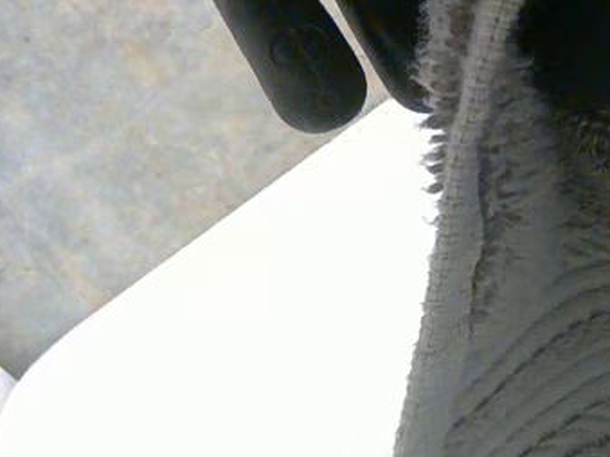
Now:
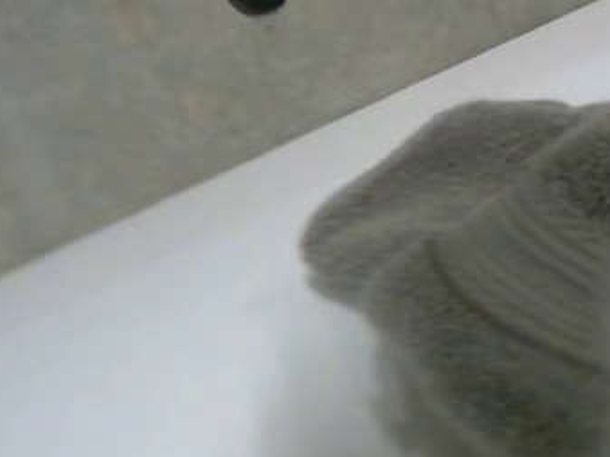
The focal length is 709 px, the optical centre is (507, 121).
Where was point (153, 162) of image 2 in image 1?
[202, 189]
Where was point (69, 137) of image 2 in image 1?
[122, 181]
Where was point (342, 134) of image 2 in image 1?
[369, 132]
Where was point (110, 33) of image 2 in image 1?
[137, 79]
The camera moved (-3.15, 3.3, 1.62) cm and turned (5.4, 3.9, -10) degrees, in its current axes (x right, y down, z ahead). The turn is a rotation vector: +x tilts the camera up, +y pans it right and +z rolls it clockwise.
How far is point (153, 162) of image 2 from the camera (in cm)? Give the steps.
In image 1: (202, 189)
Lens distortion: small
Without the rotation = (202, 189) rotated by (-5.4, -3.9, 10) degrees = (126, 199)
Parallax in y = 199 - 162 = 37 px
Pixels from centre = 199 - 121 = 78 px
Depth = (focal length * move down - pixels from centre * move ahead) / parallax = (709 * 3.3 - 78 * 1.62) / 37 = (2339.7 - 126.36) / 37 = 2213.34 / 37 = 59.8 cm
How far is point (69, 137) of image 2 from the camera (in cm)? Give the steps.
In image 1: (122, 181)
Lens distortion: small
Without the rotation = (122, 181) rotated by (-5.4, -3.9, 10) degrees = (43, 177)
Parallax in y = 177 - 137 = 40 px
Pixels from centre = 177 - 121 = 56 px
Depth = (focal length * move down - pixels from centre * move ahead) / parallax = (709 * 3.3 - 56 * 1.62) / 40 = (2339.7 - 90.72) / 40 = 2248.98 / 40 = 56.2 cm
